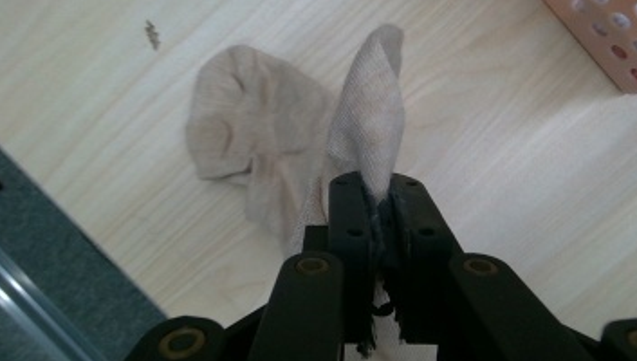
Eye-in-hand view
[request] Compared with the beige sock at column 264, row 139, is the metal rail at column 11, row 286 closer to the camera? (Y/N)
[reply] N
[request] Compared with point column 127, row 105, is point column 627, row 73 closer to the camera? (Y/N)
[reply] Y
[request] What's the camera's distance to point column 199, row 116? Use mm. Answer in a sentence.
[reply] Relative to the camera, point column 199, row 116 sits at a depth of 226 millimeters.
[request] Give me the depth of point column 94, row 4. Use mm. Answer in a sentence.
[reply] Point column 94, row 4 lies at roughly 223 millimeters from the camera.
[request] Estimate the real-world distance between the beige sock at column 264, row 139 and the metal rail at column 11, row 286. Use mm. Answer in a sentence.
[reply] The distance of the beige sock at column 264, row 139 from the metal rail at column 11, row 286 is about 1041 millimeters.
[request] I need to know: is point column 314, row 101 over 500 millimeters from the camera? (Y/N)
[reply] N
